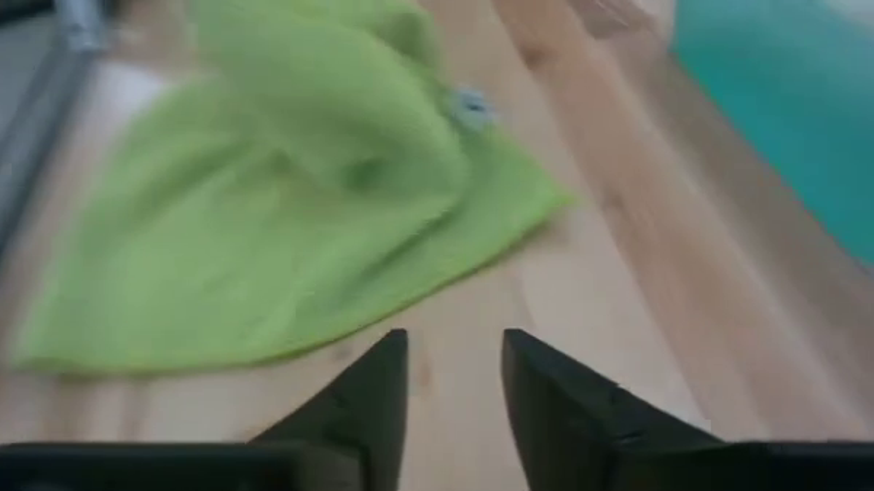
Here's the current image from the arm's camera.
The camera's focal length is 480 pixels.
* **approach-axis distance from the gripper tips to the lime green towel at 277,219:** 14.5 cm
* **the lime green towel at 277,219 horizontal side vs hand:** left
